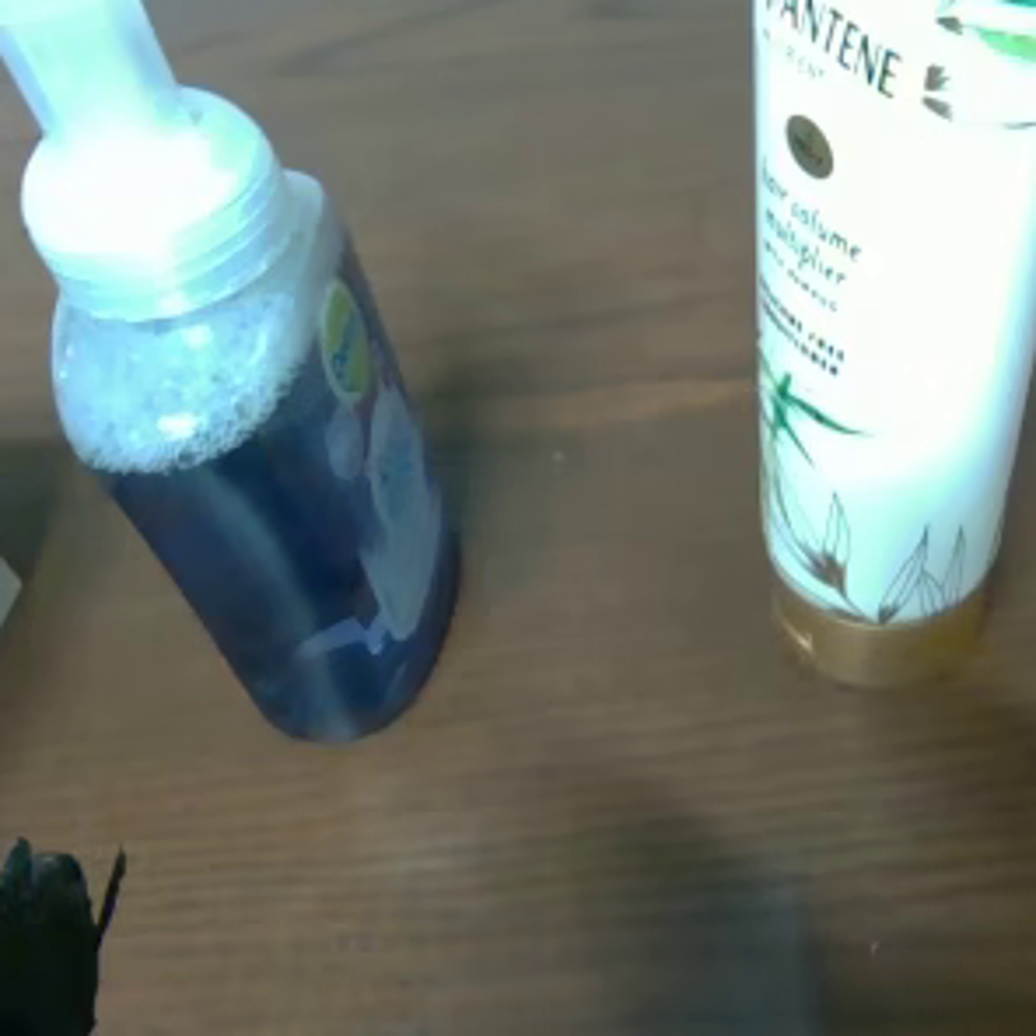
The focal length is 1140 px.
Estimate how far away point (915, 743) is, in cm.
24.0
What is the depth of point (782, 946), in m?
0.216
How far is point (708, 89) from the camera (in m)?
0.424
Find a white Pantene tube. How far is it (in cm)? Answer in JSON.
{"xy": [925, 15], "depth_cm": 13.8}
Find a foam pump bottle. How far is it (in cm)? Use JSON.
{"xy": [225, 376], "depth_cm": 18.9}
